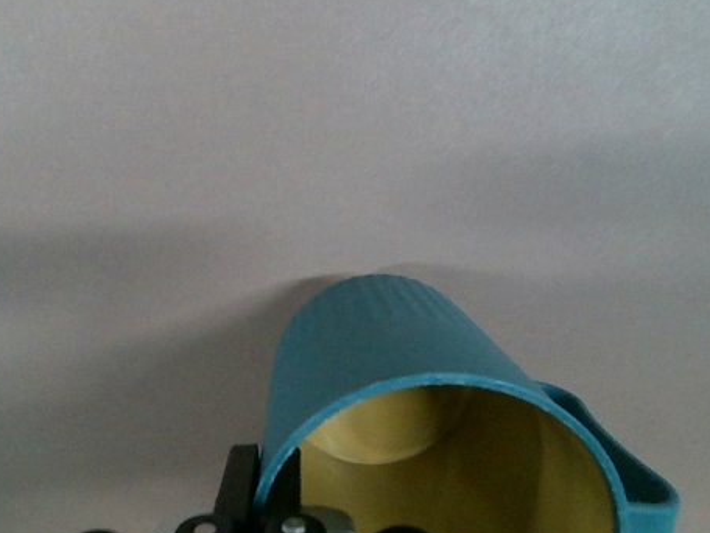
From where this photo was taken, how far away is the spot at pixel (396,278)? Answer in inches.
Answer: Approximately 9.3 inches
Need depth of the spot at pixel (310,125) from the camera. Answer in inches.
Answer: Approximately 8.9 inches
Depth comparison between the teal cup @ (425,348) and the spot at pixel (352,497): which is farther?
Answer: The spot at pixel (352,497)
